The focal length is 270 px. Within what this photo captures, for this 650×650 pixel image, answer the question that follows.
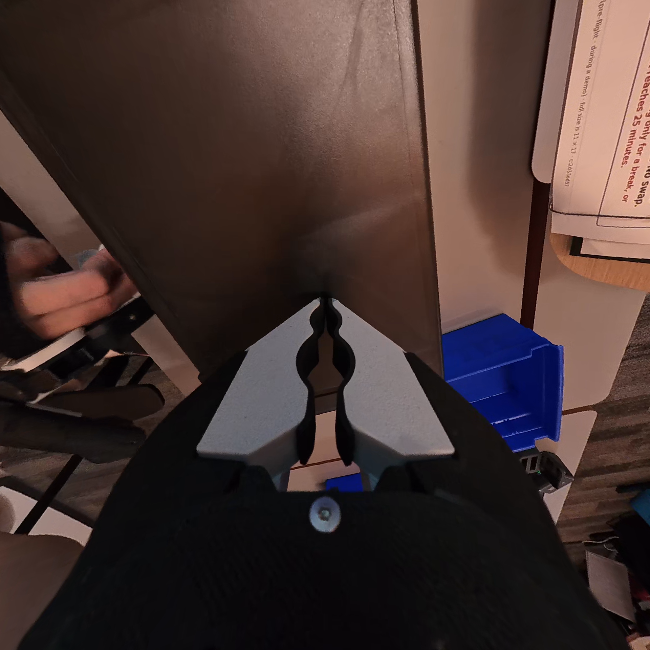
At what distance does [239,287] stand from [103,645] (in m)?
0.129

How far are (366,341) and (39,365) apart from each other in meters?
0.198

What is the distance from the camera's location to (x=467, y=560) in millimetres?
44

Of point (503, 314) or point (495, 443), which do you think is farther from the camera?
point (503, 314)

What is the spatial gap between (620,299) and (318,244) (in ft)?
1.708

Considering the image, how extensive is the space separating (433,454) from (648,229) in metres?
0.276

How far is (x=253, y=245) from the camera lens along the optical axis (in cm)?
13.5

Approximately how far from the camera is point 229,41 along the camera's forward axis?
96 mm

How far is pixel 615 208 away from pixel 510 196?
13.5 cm

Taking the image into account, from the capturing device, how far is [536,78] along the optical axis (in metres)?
0.268

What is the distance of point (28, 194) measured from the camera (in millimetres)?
308

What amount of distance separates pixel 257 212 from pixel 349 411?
0.100m

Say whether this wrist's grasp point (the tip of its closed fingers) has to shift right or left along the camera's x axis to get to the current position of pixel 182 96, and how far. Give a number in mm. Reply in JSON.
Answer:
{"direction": "left", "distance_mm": 54}

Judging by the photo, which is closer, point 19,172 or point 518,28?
point 518,28

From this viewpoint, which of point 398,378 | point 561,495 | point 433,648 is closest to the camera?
point 433,648

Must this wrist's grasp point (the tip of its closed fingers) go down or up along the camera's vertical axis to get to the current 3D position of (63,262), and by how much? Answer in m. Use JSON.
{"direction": "up", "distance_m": 0.076}

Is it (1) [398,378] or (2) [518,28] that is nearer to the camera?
(1) [398,378]

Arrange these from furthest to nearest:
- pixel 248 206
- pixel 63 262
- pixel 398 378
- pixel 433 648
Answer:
pixel 63 262 → pixel 248 206 → pixel 398 378 → pixel 433 648

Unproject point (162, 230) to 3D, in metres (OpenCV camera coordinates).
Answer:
(-0.077, -0.045, 0.130)

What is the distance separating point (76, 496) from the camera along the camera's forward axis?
6.909 ft

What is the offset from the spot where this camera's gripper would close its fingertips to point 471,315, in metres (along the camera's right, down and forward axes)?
(0.224, 0.000, 0.264)

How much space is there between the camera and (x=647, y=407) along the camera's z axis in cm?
169.0

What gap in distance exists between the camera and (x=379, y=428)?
69mm

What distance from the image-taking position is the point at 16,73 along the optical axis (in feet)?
0.322

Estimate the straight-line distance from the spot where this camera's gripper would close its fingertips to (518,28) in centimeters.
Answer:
32.5

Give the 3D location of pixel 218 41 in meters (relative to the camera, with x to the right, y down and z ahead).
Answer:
(-0.038, -0.100, 0.096)

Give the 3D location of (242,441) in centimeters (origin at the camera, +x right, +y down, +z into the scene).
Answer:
(-2.0, 2.8, 6.6)
